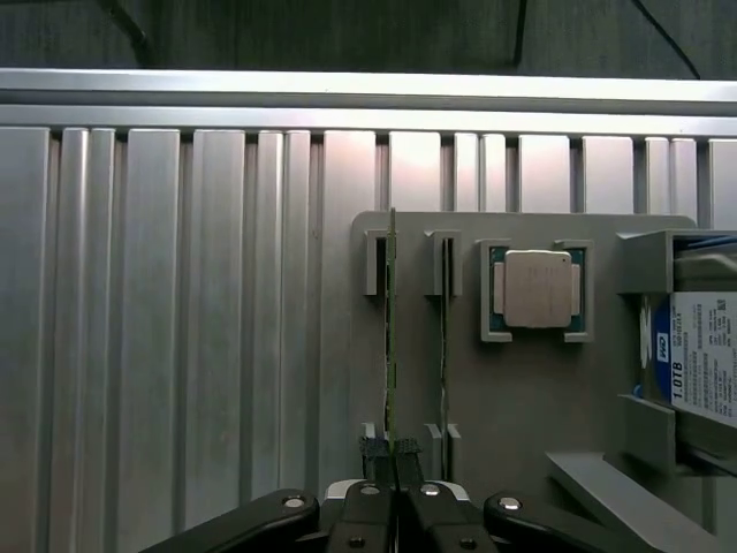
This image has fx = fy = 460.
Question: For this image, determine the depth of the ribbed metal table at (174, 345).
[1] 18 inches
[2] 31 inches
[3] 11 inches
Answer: 3

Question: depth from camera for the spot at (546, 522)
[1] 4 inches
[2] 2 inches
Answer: 1

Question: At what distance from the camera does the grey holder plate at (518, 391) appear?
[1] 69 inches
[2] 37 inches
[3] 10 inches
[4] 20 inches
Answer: 3

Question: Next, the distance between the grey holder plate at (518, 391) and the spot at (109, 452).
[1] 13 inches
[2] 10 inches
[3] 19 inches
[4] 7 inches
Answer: 2

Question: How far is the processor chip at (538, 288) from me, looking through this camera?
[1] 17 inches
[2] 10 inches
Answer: 2

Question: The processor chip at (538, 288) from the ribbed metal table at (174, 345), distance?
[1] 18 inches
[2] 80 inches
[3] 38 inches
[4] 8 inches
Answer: 4

